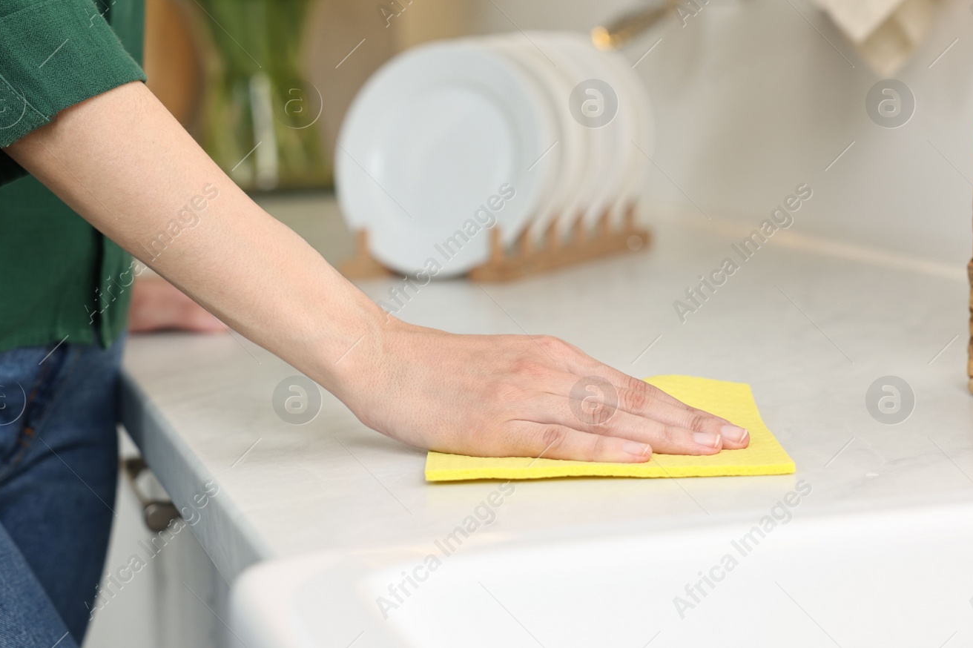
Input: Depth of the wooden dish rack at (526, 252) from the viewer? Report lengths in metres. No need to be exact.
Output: Approx. 1.29 metres.
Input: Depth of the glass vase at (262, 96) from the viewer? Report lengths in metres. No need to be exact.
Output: Approx. 1.83 metres.
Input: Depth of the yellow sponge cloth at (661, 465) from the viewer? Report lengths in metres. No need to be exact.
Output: Approx. 0.81 metres.
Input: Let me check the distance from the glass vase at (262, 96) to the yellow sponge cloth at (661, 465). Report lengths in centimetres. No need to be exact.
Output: Approx. 111 centimetres.
